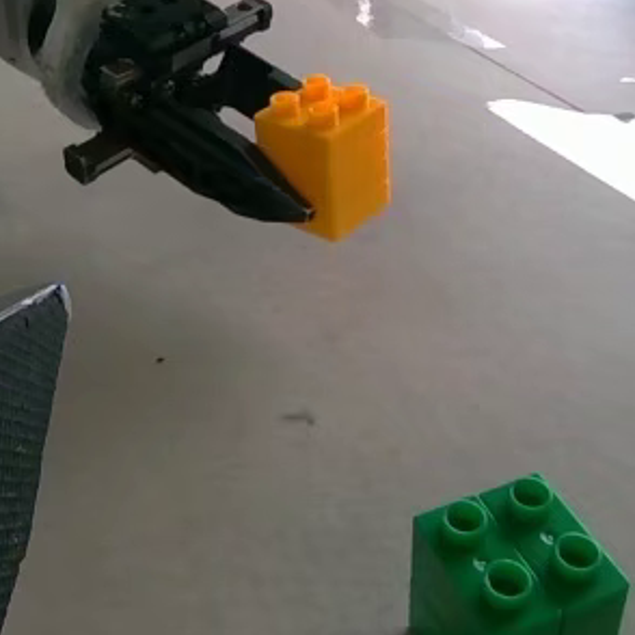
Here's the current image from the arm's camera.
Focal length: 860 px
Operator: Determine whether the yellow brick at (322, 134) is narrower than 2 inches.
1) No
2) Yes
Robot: 2)
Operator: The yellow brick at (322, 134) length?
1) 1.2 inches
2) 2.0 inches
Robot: 2)
